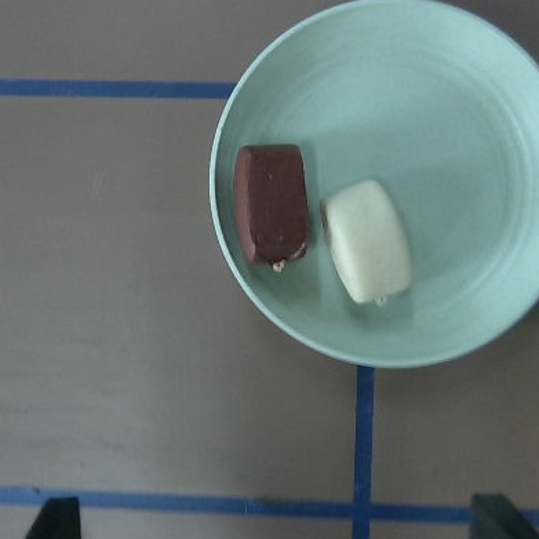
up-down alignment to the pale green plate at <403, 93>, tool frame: 5.7 inches up.
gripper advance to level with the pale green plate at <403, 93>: 8.7 inches.
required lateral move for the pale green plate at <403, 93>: Right.
